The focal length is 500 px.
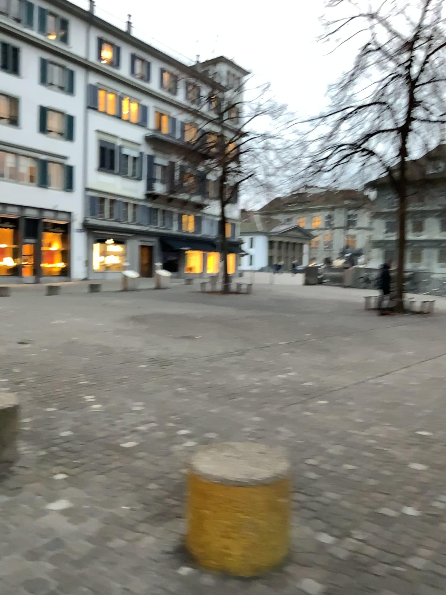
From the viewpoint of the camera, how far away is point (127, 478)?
121 inches

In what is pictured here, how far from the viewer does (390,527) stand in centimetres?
258

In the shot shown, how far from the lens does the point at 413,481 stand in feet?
10.4

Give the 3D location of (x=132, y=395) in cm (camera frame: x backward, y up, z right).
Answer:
(-488, -102, -88)

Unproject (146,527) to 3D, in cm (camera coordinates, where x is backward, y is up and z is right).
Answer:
(-252, -120, -38)

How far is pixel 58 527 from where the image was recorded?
8.22 feet

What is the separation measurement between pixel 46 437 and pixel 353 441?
7.64ft

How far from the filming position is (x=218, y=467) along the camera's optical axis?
7.54 feet

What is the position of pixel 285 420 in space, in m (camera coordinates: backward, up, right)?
(-4.29, -1.12, 0.55)

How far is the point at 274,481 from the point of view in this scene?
6.94 feet

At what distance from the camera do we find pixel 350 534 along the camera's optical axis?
8.19 feet

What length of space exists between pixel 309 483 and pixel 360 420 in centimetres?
142

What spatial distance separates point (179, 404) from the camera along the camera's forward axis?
4621 millimetres

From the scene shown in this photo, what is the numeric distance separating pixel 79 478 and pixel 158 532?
80cm

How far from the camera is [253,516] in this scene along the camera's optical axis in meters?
2.05
